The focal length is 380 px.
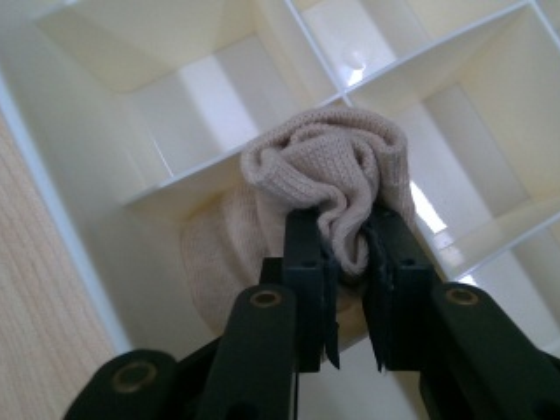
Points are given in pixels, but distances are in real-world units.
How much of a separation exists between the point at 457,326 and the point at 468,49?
0.329 feet

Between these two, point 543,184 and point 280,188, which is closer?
point 280,188

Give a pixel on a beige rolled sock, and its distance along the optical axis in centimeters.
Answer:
[322,175], 8.6 centimeters

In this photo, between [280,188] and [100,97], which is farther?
[100,97]

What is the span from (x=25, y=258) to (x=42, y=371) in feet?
0.135

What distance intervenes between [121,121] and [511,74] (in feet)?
0.457

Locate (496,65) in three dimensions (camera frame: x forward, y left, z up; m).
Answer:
(0.127, -0.076, 0.051)

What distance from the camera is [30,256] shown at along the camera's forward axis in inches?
5.76

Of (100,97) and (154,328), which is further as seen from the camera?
(100,97)

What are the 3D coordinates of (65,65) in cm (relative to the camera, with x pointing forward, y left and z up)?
(11.6, 6.3, 4.3)

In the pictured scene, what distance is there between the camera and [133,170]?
5.15 inches

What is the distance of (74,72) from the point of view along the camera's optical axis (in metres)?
0.119

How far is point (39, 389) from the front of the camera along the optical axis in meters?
0.139

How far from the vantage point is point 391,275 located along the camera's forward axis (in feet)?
0.235

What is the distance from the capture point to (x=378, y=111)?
0.437 feet

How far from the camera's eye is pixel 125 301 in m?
0.073

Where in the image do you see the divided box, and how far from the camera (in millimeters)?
[550,112], 116 millimeters

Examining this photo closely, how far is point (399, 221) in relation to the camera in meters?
0.086

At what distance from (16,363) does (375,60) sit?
175mm
